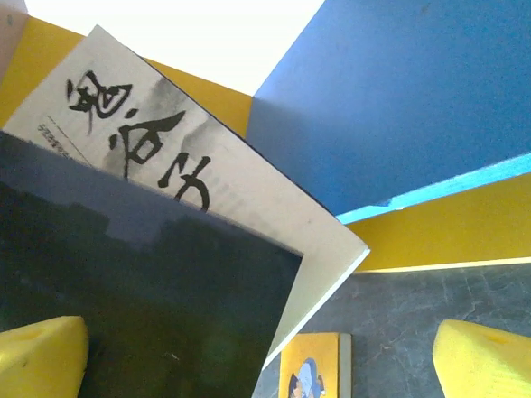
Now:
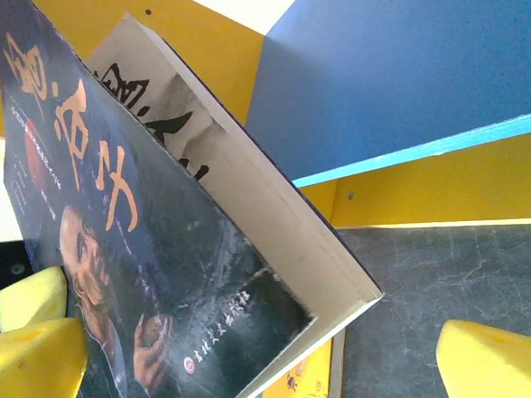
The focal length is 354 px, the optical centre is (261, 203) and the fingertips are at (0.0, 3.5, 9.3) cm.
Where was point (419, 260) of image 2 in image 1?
[415, 304]
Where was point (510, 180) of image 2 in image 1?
[491, 222]
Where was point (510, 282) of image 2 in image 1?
[504, 325]
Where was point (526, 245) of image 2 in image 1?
[513, 285]
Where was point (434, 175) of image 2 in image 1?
[423, 222]
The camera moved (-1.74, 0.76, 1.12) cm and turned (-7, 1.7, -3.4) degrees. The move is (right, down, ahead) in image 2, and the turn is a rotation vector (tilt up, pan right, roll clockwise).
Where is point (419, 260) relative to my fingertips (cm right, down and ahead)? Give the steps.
Match in image 1: (415, 304)
Lens distortion: small
Without the rotation = (415, 304) rotated by (7, -1.7, 3.4) degrees = (394, 266)
Shift in x = 394 - 419 = -25 px
Pixels from centre = 394 - 261 = 133 px
Depth = (focal length · move right - pixels from centre · move ahead) / shift = (354 · (-1.74) - 133 · 1.12) / (-25) = (-615.96 - 148.96) / (-25) = -764.92 / (-25) = 30.6 cm
Right of the camera = (x - centre x) · depth / focal length = (419 - 261) · 30.6 / 354 = 13.7 cm
Down from the camera = (y - centre y) · depth / focal length = (260 - 203) · 30.6 / 354 = 4.9 cm
Offset = (right, down, depth) - fingertips = (13.7, 4.9, 30.6) - (0.0, 3.5, 9.3) = (13.7, 1.4, 21.3) cm
Between the fingers? no
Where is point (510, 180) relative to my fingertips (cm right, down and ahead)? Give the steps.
Match in image 1: (491, 222)
Lens distortion: small
Without the rotation = (491, 222) rotated by (7, -1.7, 3.4) degrees = (476, 192)
Shift in x = 476 - 510 = -34 px
Pixels from centre = 476 - 261 = 215 px
Depth = (focal length · move right - pixels from centre · move ahead) / shift = (354 · (-1.74) - 215 · 1.12) / (-34) = (-615.96 - 240.8) / (-34) = -856.76 / (-34) = 25.2 cm
Right of the camera ≈ 17.9 cm
Down from the camera ≈ -1.6 cm
Offset = (right, down, depth) - fingertips = (17.9, -1.6, 25.2) - (0.0, 3.5, 9.3) = (17.9, -5.1, 15.9) cm
Between the fingers? no
